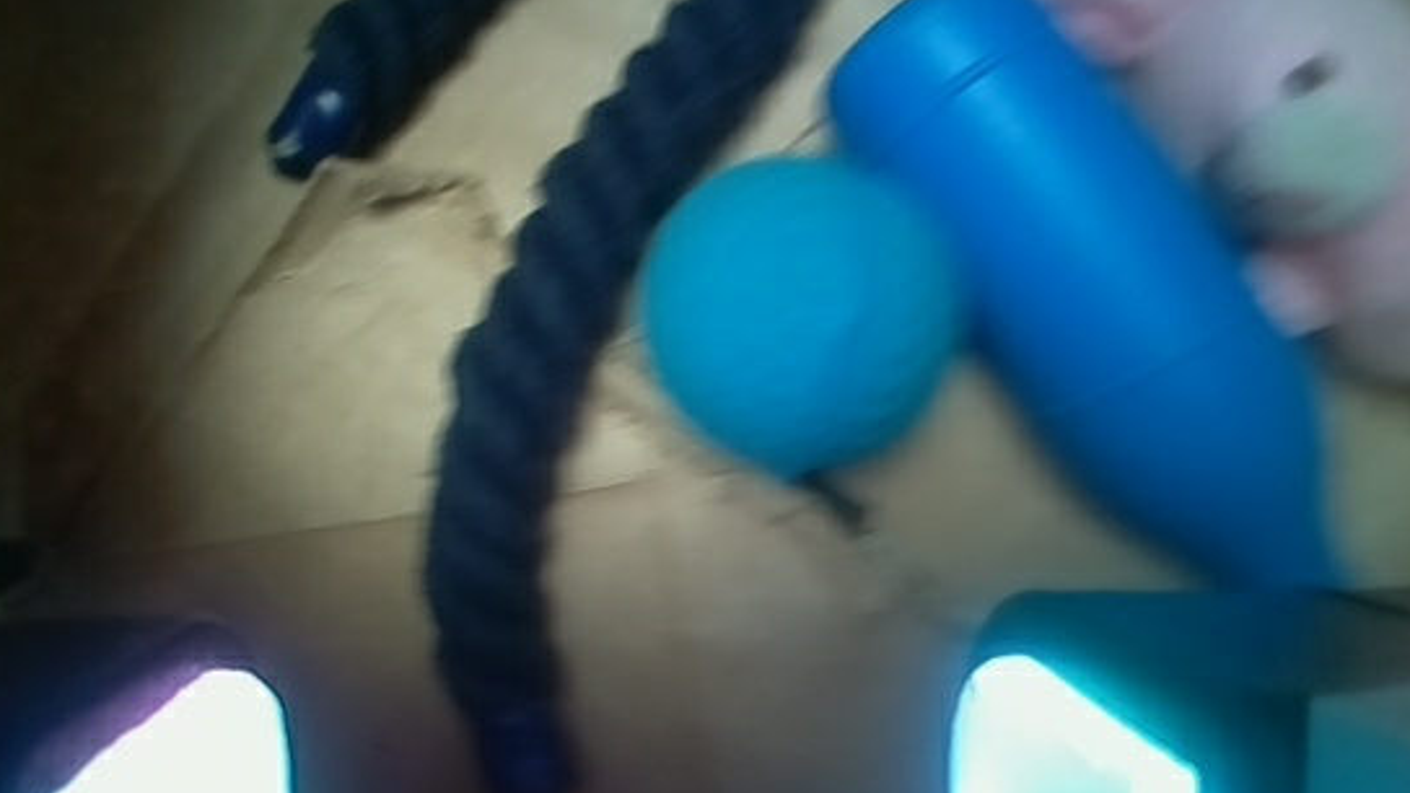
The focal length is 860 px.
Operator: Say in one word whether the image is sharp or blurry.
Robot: Blurry
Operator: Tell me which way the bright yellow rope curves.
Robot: The rope is dark navy, not yellow.
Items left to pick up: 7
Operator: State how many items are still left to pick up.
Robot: 7 items
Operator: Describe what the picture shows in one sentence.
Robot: A blue ball, a bright blue pin-shaped object, a dark thick rope and part of a pale pink and white item lie on a tan, cardboard-like surface, with two brightly lit gripper fingers at the bottom edge.
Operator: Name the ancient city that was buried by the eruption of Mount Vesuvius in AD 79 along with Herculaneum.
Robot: Pompeii was buried by the eruption along with Herculaneum.
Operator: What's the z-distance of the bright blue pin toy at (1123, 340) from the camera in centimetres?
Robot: about 10.3cm
